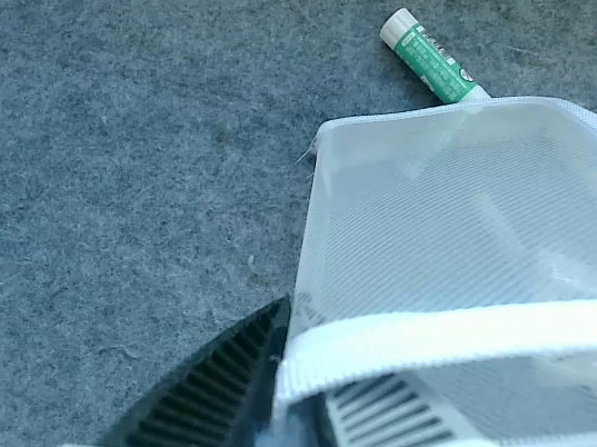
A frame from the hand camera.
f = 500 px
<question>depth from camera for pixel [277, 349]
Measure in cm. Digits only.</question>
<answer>11.5</answer>
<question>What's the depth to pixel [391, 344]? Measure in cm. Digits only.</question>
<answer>10.2</answer>
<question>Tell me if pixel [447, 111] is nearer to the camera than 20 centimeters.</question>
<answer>nope</answer>
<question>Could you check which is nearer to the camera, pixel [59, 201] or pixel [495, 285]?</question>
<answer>pixel [495, 285]</answer>
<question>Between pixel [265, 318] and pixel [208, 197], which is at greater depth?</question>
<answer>pixel [208, 197]</answer>
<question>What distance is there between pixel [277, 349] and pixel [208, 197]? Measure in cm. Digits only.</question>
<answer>18.0</answer>
